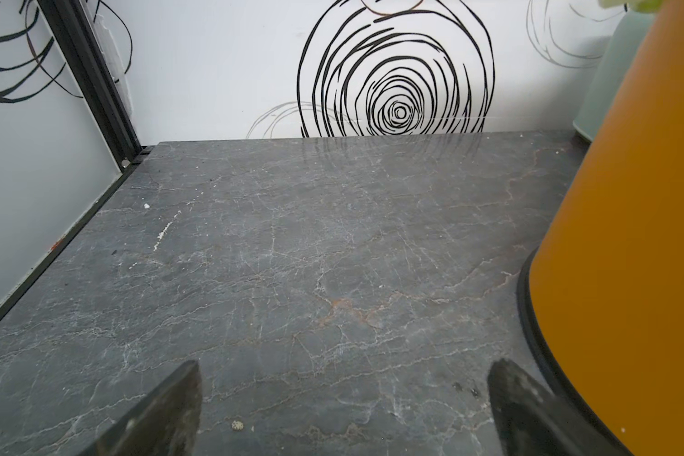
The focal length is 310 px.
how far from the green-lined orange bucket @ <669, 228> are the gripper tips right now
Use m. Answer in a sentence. I'd put it at 0.151 metres.
